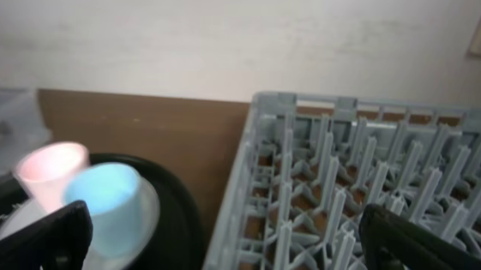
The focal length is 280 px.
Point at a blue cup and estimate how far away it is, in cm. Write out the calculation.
Pixel: (106, 185)
Endpoints: (88, 168), (136, 243)
Apparent size = sqrt((136 - 88)^2 + (243 - 168)^2) = 89 px
Actual size ≈ 10.2 cm
Depth = focal length * actual size / apparent size = 280 * 10.2 / 89 = 32.1 cm
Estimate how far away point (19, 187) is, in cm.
42.1
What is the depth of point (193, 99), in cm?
69.1
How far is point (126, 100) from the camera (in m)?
0.695
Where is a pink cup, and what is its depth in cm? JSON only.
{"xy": [49, 167], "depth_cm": 34.7}
